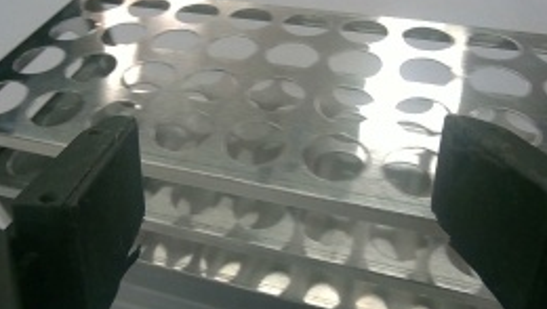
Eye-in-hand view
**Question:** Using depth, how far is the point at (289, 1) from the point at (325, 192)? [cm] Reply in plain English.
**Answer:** roughly 26.8cm

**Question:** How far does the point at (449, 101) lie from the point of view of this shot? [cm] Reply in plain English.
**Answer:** Roughly 14.3cm from the viewpoint.

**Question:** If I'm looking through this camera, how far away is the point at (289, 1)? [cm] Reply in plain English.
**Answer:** That's 35.2cm.

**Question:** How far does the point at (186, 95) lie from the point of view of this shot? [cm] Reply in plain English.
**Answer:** Around 15.2cm.

